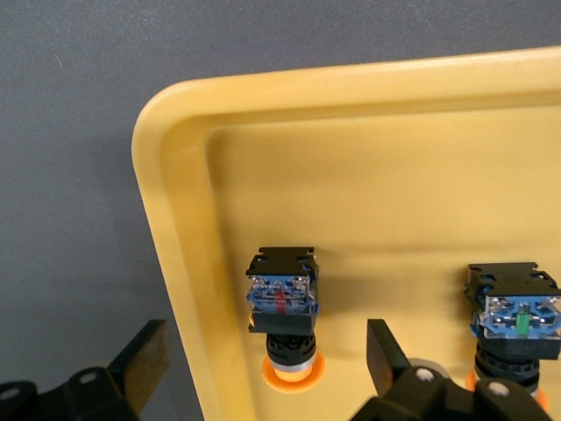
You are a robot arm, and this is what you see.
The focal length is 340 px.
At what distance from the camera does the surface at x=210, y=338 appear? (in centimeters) Close to 20.3 centimeters.
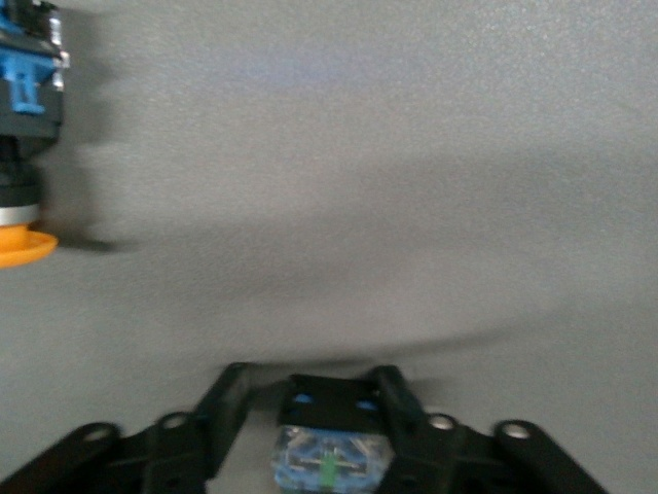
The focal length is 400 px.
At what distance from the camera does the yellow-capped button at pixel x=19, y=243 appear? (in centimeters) Close to 11.9 centimeters.
